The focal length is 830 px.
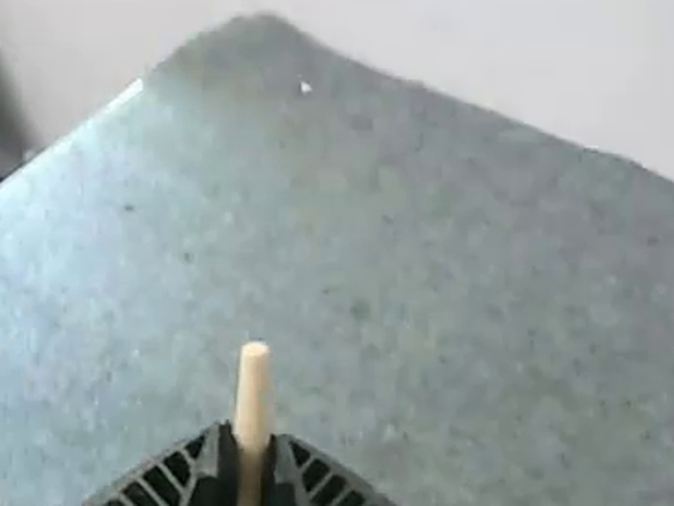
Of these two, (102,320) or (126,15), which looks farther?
(126,15)

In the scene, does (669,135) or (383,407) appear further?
(669,135)

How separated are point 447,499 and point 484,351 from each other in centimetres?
9.6

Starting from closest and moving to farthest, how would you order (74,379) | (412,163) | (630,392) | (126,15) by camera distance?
1. (630,392)
2. (74,379)
3. (412,163)
4. (126,15)

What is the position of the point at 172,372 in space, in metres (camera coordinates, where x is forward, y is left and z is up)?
(0.509, 0.102, -0.074)

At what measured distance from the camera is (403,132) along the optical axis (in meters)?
0.636

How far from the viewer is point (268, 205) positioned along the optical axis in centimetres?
60.8

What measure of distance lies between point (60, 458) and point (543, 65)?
0.402 metres

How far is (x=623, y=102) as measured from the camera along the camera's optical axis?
550 millimetres

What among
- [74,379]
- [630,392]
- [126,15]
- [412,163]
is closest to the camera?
[630,392]

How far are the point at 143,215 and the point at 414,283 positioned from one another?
0.730 ft

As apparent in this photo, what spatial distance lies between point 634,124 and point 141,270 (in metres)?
0.344

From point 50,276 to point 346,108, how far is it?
261 millimetres

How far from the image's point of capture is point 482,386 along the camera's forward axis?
461 mm

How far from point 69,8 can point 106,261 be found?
1.997ft

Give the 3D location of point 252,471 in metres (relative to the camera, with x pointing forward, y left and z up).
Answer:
(0.135, 0.014, -0.036)

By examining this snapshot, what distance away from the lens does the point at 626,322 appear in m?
0.476

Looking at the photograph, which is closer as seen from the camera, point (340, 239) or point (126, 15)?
point (340, 239)

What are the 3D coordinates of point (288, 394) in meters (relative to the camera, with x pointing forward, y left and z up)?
(0.482, 0.028, -0.083)

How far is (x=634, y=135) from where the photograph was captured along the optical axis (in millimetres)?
561

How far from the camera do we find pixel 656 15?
0.497m

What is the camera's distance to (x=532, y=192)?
0.563 m

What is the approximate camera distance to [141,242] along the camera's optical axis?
602mm
